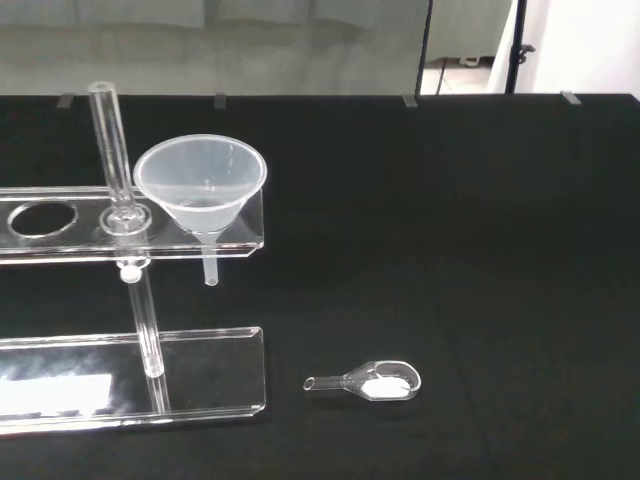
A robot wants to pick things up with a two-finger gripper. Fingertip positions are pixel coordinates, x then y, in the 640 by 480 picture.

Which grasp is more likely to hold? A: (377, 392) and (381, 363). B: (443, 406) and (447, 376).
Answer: A

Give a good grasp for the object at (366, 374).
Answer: [[378, 357], [385, 397]]

